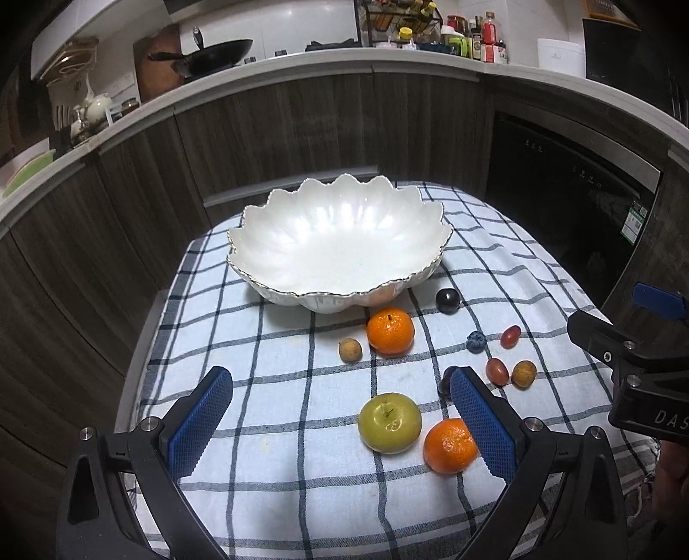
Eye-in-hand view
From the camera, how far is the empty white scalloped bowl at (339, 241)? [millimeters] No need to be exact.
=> 392 millimetres.
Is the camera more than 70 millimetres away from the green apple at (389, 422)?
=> Yes.
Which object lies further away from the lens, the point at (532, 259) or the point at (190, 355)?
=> The farther one is the point at (532, 259).
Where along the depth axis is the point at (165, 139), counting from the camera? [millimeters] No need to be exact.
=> Around 568 millimetres.
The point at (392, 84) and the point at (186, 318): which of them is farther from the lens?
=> I think the point at (392, 84).
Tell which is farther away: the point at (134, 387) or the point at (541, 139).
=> The farther one is the point at (134, 387).
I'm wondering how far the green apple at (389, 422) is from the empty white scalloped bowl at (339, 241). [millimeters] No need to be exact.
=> ~284 millimetres
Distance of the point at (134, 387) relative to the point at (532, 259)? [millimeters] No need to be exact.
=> I get 1189 millimetres.
